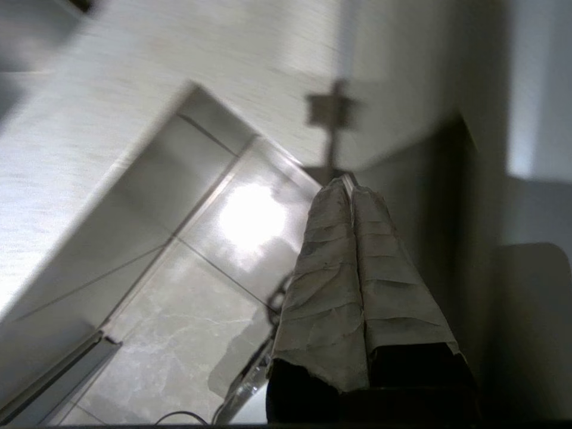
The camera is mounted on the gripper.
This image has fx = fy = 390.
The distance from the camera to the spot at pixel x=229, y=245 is 4 feet.
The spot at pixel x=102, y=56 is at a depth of 1 foot.
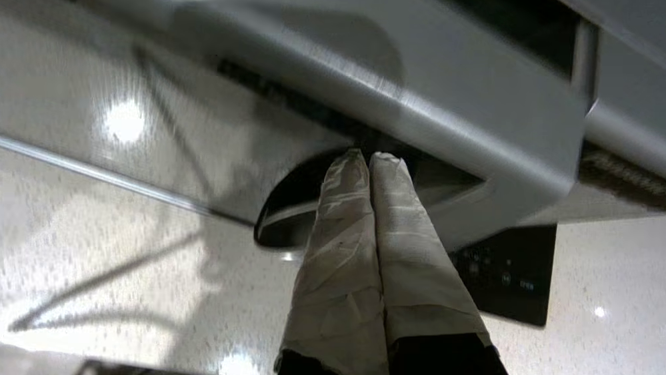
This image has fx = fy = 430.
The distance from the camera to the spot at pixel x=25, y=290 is 1 foot.
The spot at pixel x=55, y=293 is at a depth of 1 foot.
